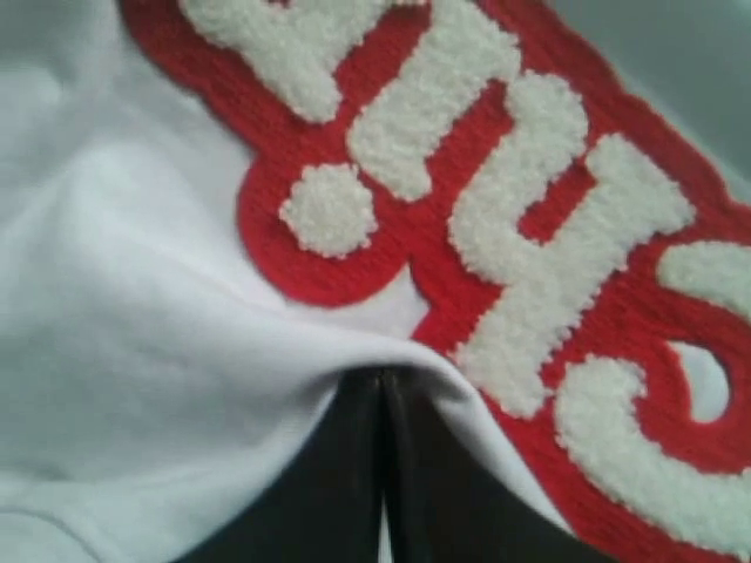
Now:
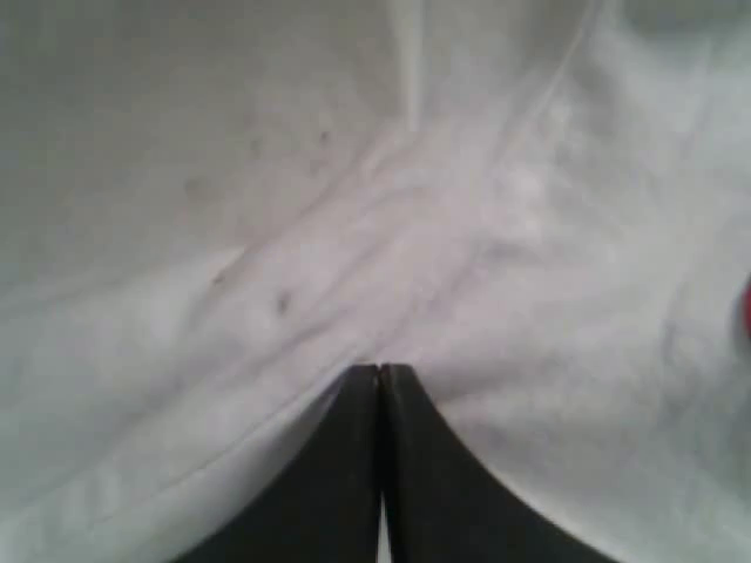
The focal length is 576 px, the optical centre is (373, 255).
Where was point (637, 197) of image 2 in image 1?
out of view
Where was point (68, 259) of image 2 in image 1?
out of view
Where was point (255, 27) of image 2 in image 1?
out of view
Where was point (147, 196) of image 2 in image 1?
out of view
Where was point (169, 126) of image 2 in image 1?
out of view
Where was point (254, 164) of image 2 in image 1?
out of view
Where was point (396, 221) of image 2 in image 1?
out of view
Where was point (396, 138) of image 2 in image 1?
out of view
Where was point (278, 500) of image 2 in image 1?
on the gripper
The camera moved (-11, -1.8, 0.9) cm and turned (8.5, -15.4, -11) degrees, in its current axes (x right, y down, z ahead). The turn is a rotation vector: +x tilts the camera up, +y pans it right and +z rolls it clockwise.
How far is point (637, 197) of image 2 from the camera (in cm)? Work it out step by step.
In image 1: out of view, so can't triangulate
Depth ≈ 12.6 cm
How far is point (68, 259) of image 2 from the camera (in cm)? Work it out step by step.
In image 1: out of view, so can't triangulate
Depth ≈ 13.5 cm
